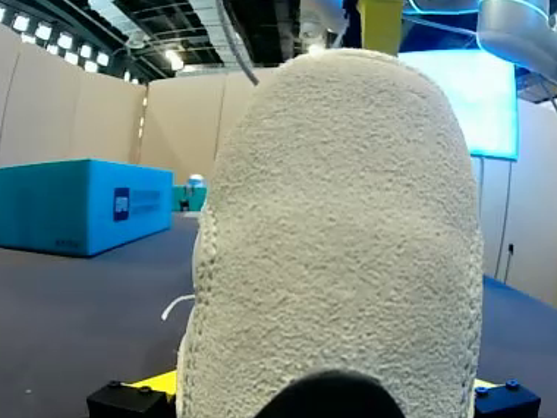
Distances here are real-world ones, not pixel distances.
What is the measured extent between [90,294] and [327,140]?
0.284m

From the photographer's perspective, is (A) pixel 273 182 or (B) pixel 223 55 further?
(B) pixel 223 55

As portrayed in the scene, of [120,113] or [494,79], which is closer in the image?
[494,79]

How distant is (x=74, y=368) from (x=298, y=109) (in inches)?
7.13

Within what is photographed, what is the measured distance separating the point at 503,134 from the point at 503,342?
155.6 cm

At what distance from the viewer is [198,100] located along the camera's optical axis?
2.548m

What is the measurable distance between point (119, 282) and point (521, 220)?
266.7 centimetres

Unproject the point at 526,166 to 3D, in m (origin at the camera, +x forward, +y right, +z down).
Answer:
(1.915, 1.984, -0.428)

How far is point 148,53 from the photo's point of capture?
205.12 inches

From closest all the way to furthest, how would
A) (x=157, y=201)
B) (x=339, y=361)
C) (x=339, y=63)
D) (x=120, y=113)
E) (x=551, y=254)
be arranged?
(x=339, y=361)
(x=339, y=63)
(x=157, y=201)
(x=551, y=254)
(x=120, y=113)

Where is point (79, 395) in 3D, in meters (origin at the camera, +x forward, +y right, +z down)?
(0.114, -0.107, 0.089)

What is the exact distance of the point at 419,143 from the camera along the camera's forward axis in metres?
0.073

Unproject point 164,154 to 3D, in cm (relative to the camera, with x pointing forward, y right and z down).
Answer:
(264.3, -102.5, -50.5)

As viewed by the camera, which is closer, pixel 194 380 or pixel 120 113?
pixel 194 380

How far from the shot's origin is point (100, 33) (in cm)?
437.3

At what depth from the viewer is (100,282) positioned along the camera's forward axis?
0.963 feet

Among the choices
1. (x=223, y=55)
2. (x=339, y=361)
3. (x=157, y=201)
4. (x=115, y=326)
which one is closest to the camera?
(x=339, y=361)

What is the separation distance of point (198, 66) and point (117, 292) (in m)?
6.320

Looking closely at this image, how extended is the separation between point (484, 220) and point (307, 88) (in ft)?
8.235

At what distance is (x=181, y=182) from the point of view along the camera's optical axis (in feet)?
8.537

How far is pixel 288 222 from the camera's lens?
0.069m

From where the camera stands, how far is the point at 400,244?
0.065 metres

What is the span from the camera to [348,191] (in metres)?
0.070
